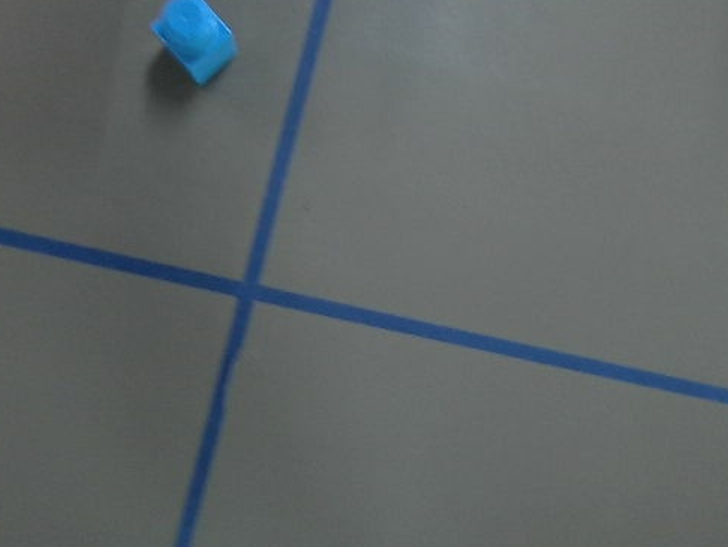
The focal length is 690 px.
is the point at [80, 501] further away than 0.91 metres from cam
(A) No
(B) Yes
A
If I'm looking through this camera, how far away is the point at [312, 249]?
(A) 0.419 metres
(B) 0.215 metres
A
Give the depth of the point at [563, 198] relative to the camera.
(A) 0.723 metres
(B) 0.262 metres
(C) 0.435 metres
C
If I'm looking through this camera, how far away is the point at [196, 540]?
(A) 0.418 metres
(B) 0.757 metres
A
